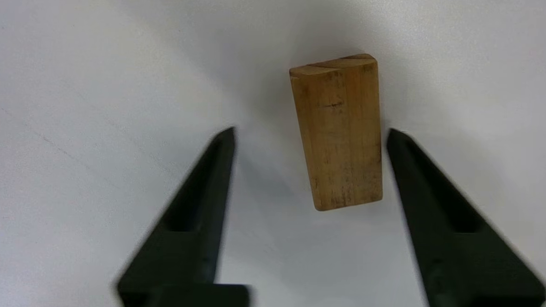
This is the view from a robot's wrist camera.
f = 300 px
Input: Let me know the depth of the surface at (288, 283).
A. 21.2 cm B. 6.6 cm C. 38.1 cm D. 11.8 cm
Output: A
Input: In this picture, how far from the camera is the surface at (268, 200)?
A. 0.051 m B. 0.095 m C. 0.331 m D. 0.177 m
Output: D
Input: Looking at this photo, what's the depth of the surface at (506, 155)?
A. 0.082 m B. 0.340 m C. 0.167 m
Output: C
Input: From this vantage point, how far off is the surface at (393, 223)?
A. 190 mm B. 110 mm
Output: A
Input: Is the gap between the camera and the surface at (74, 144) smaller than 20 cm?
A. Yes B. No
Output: A
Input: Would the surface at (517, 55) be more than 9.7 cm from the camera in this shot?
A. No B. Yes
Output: B
